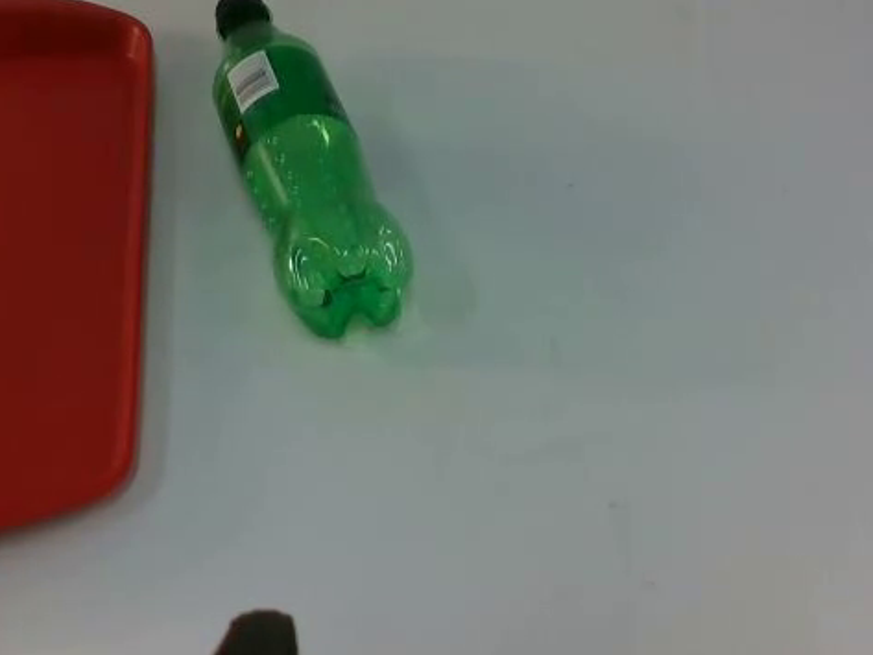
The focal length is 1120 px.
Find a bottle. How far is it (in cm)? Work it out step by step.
Pixel: (340, 248)
Endpoints: (248, 187), (354, 136)
Size in pixels = sqrt((354 - 248)^2 + (187 - 136)^2) = 118 px
Physical size ≈ 5.6 cm
Distance = focal length * physical size / size in pixels = 1120 * 5.6 / 118 = 53.2 cm
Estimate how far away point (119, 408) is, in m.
0.485
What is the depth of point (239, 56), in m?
0.571
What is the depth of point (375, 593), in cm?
43.1
